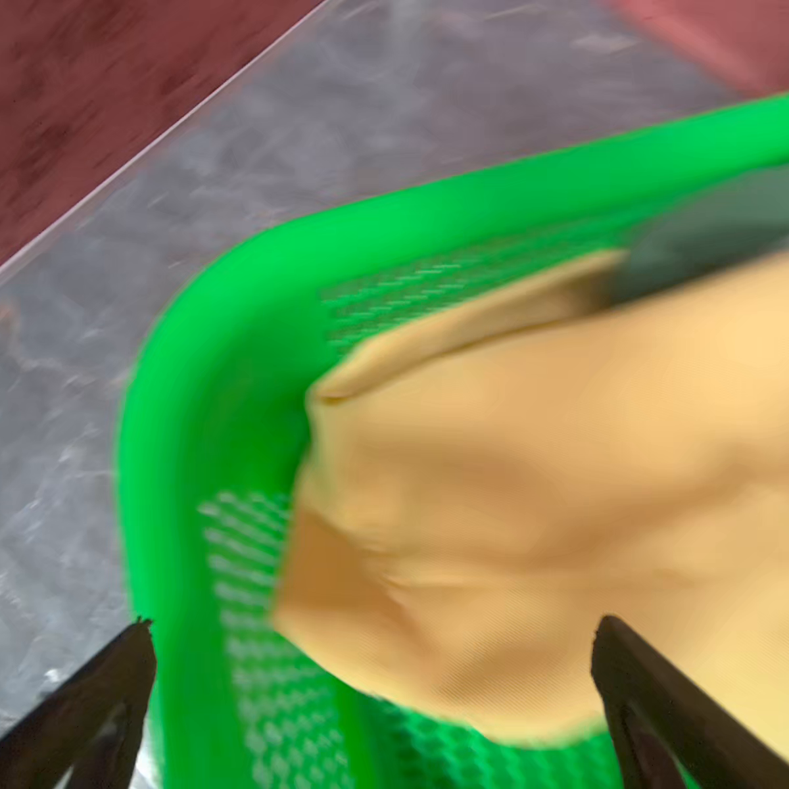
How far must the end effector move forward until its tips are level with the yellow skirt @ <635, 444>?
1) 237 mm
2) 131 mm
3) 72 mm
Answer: 3)
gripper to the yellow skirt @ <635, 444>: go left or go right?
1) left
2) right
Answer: 2)
